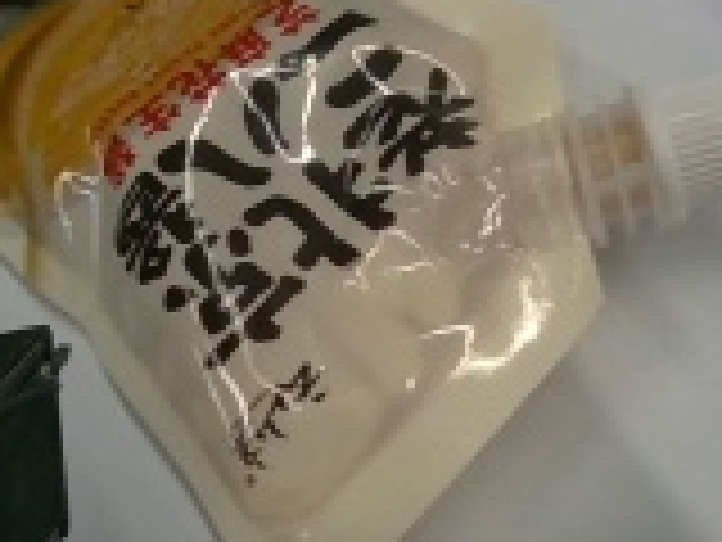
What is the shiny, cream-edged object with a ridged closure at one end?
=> It is a flexible plastic spout pouch.
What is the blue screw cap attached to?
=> The cap is white, not blue; it is on a pouch.
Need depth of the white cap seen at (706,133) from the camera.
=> about 14.1 centimeters
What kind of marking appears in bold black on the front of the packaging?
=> Large brush-style East Asian characters.
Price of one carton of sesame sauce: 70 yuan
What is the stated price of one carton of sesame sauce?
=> 70 yuan.
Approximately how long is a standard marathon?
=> A standard marathon is approximately 42.2 kilometres long.
